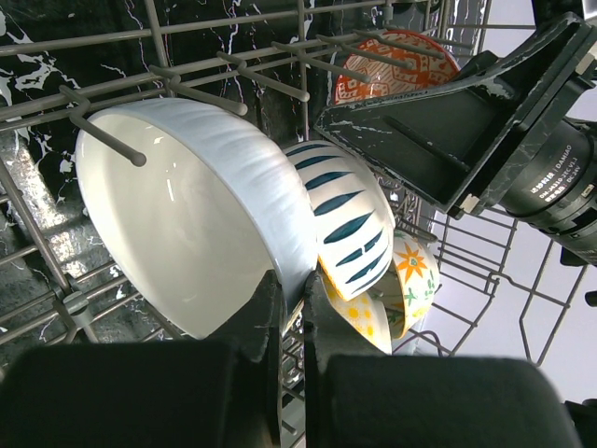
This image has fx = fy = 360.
Question: How much further from the camera does the red-orange patterned bowl at (396, 70) appear to be than pixel (353, 340)?
Answer: 231 mm.

Question: Work out how far the teal-striped bowl at (350, 219) is from the camera's viewpoint.
Answer: 196 mm.

Question: What's the distance from my viewpoint to the plain white bowl at (196, 243)?
Answer: 191 mm.

Question: How far is the flowered cream bowl at (415, 271) from where the picture was taken?
Answer: 329 mm.

Question: So how much further back is pixel (461, 64) than pixel (246, 21), then?
Answer: 279 mm.

Question: What depth does the camera see pixel (443, 109) at?
Answer: 179 mm.

